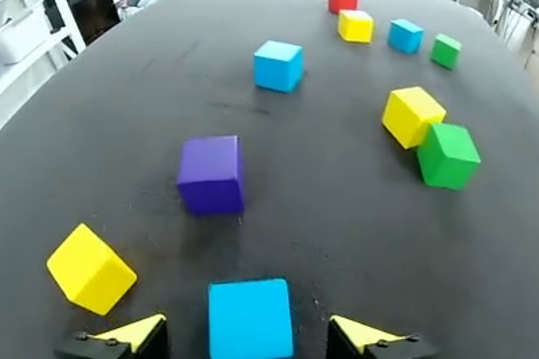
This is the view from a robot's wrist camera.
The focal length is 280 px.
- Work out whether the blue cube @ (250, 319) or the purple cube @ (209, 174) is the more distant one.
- The purple cube.
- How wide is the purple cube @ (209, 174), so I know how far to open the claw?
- 32 millimeters.
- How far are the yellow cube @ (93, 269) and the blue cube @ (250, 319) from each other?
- 73 millimeters.
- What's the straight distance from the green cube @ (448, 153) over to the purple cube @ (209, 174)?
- 135 millimeters.
